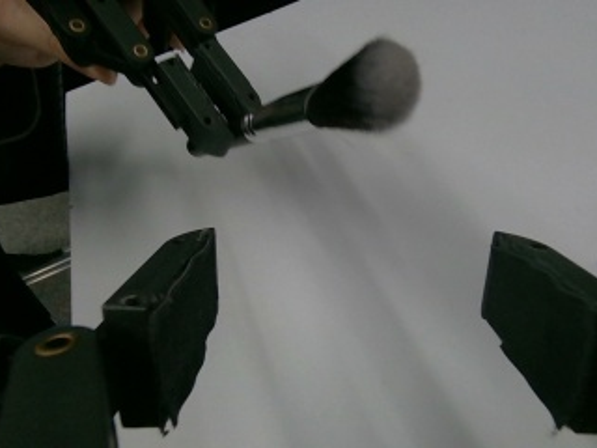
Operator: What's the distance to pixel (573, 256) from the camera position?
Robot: Roughly 20.5 centimeters.
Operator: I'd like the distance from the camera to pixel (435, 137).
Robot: It's roughly 28.9 centimeters from the lens.
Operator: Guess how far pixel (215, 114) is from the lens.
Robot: Around 16.2 centimeters.
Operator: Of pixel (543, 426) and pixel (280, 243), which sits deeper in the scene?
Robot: Pixel (280, 243) sits farther back.
